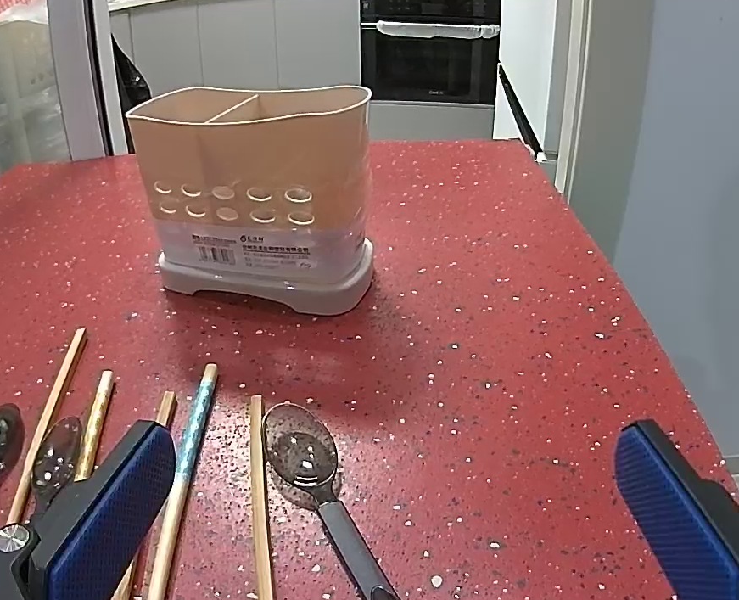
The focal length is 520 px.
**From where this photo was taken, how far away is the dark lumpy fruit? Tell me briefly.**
I can't see the dark lumpy fruit here.

**In the actual world, the beige two-compartment utensil holder near (259,199) is how far from pixel (395,581)? Tell me briefly.**
I'd say 219 millimetres.

**Tell me how far into the scene pixel (217,514) sits, measured from the camera. Tell me briefly.**
It's about 214 millimetres away.

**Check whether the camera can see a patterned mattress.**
no

**Find a lone spoon. Give the pixel, then the depth in millimeters.**
(314,462), 235 millimetres

**Compare the depth of pixel (128,252) and pixel (333,76). Which is farther? Tell me briefly.**
Pixel (333,76) lies farther out.

